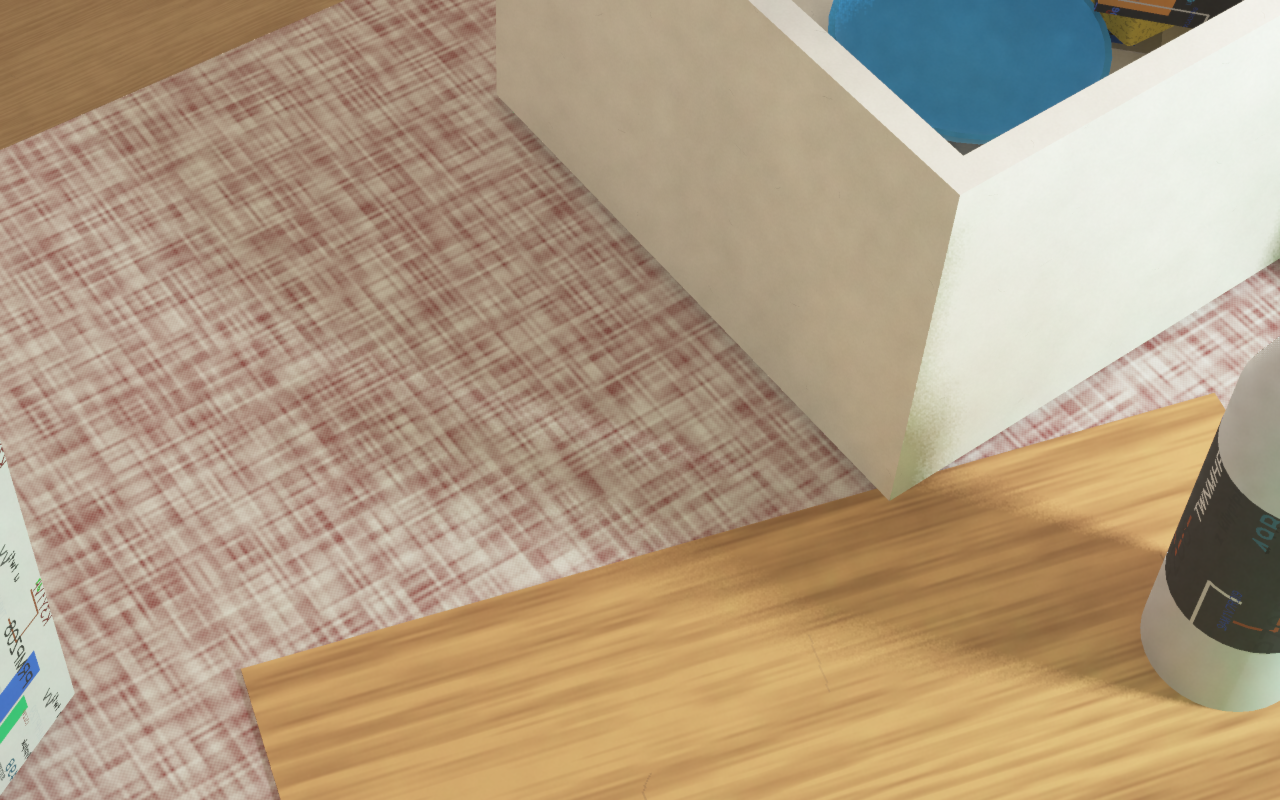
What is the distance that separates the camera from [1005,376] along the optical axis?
85.3 cm

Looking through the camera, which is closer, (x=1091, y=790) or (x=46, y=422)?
(x=1091, y=790)

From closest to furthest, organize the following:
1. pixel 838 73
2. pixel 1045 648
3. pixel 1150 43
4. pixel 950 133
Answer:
pixel 838 73 < pixel 1045 648 < pixel 950 133 < pixel 1150 43

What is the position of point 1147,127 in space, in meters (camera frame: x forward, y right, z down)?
(0.783, 0.173, -0.093)

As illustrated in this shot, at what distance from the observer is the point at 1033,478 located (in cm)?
87.4

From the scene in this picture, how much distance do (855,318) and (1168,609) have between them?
15.0 centimetres

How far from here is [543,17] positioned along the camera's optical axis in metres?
0.914

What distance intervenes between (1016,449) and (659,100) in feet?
0.628

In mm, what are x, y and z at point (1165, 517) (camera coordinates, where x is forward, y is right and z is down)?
(866, 198, 44)

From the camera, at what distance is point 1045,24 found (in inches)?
39.71

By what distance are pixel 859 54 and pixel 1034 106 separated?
3.08 inches

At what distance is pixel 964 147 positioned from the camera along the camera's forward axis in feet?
3.199

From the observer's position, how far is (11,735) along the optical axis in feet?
2.510

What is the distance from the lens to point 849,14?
99.6cm

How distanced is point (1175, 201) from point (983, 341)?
9.3cm

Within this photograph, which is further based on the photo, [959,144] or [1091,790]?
[959,144]

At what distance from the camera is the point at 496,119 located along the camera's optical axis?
97.9cm
